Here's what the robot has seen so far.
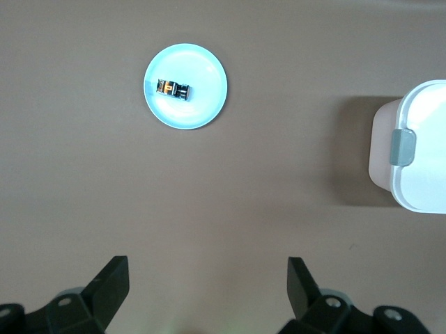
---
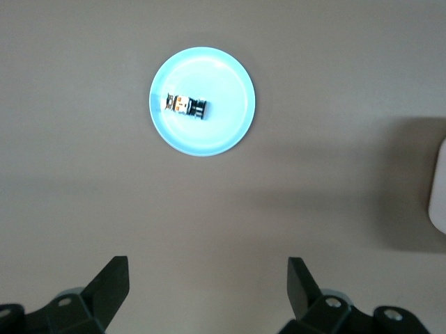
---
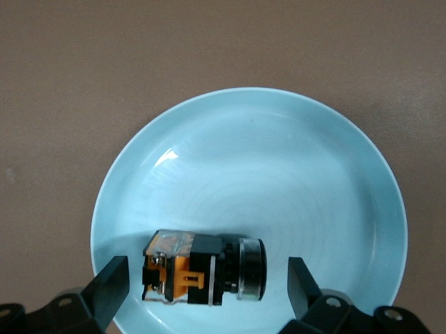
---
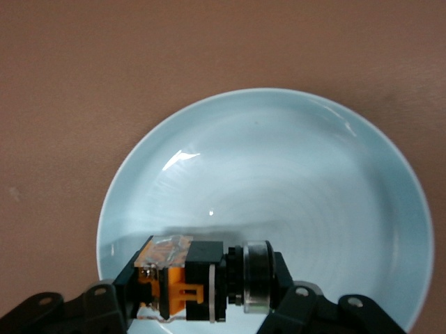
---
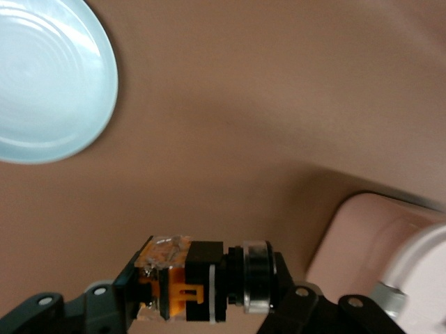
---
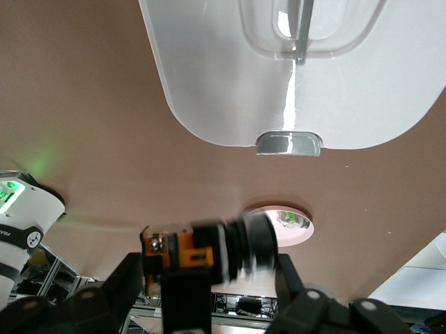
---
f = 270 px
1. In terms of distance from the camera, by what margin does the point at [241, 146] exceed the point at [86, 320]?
Just about 198 millimeters.
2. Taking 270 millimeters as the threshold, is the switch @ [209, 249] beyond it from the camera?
No.
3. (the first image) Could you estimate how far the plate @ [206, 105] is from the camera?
Maybe 613 millimeters.
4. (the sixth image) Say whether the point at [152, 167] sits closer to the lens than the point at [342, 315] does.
No.
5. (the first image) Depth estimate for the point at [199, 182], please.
641 millimeters, roughly.
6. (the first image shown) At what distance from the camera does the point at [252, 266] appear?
Roughly 667 millimeters from the viewpoint.
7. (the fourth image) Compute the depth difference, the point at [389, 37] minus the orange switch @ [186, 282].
32 millimeters.
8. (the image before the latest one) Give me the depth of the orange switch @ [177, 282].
That's 121 millimeters.
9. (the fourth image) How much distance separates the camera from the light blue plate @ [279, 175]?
It's 158 millimeters away.
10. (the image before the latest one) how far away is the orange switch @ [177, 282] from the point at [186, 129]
Close to 229 millimeters.
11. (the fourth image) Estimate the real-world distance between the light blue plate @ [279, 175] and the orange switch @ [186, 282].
Somewhere around 78 millimeters.
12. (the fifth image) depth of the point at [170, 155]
I'd estimate 332 millimeters.
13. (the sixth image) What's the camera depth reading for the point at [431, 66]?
About 203 millimeters.
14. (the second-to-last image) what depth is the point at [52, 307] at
Depth: 99 millimeters.
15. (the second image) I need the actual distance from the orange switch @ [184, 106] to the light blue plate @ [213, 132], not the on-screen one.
Straight line: 71 millimeters.
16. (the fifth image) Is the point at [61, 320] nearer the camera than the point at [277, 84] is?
Yes.
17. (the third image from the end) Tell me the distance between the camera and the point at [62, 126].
The point at [62, 126] sits about 163 millimeters away.
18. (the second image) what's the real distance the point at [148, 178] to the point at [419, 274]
Close to 563 millimeters.
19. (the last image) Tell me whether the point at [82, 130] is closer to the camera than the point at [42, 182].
Yes.
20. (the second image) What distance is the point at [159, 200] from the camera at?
It's roughly 519 millimeters from the lens.
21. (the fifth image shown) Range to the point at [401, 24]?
342 millimeters.
